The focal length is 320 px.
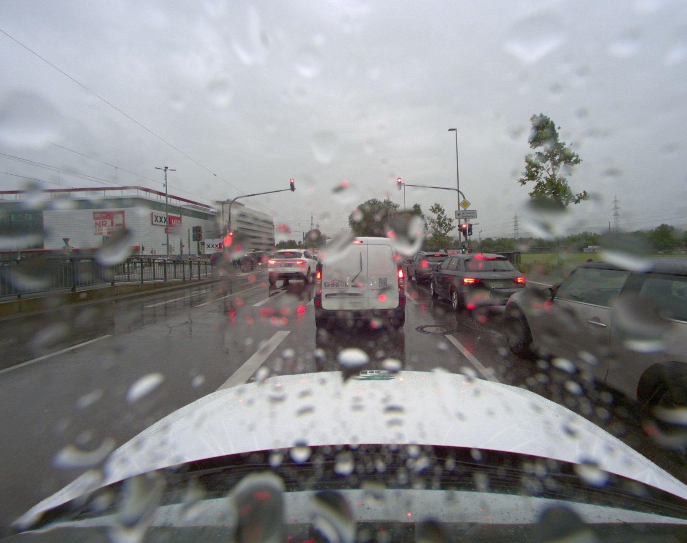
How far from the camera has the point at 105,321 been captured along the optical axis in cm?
1104

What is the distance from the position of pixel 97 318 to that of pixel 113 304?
686mm

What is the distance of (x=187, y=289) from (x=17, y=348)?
619 centimetres

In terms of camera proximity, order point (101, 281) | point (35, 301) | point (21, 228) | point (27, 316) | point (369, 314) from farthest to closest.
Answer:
point (21, 228), point (101, 281), point (35, 301), point (27, 316), point (369, 314)

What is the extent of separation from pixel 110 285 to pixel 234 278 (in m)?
8.33

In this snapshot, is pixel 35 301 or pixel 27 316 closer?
pixel 27 316

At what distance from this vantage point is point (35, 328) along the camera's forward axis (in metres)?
8.66

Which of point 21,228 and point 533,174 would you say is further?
point 21,228

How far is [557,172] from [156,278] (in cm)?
1974

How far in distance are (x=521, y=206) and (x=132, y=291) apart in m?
22.0

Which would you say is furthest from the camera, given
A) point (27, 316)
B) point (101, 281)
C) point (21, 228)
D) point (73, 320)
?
point (21, 228)

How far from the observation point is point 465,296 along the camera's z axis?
7248 millimetres

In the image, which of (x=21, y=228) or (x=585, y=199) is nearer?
(x=585, y=199)

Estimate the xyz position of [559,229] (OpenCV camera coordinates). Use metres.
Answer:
(11.14, -2.10, 15.62)

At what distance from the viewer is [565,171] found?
16.3 meters

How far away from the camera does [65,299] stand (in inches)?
374

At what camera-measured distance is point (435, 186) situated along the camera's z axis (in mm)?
22524

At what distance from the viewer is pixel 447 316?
24.2 ft

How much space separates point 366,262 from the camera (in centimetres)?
589

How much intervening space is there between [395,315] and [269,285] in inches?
387

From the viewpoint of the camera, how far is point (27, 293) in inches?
339

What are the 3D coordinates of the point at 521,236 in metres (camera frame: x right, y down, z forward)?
(12.31, -2.34, 21.11)

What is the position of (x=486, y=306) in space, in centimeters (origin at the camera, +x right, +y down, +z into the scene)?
(327, 78, 713)
